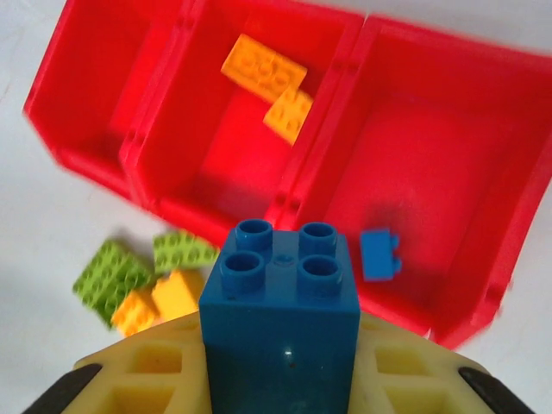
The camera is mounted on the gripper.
As for the small blue lego seen at <379, 254> and the blue four-stud lego seen at <280, 319>, the farther away is the small blue lego.
From the lens, pixel <45, 382> is about 34.5 cm away.
Between pixel <241, 246> and pixel <224, 162>, the greater distance from the camera belongs to pixel <224, 162>.
Of the pair pixel <62, 130> and pixel <342, 308>, the one farther out is pixel <62, 130>.
The distance from the camera to pixel <225, 274> is 6.6 cm.
The camera is separated from pixel <400, 318> by 21.0 cm.
The small blue lego seen at <379, 254> lies at a distance from pixel <400, 318> of about 4.2 cm.
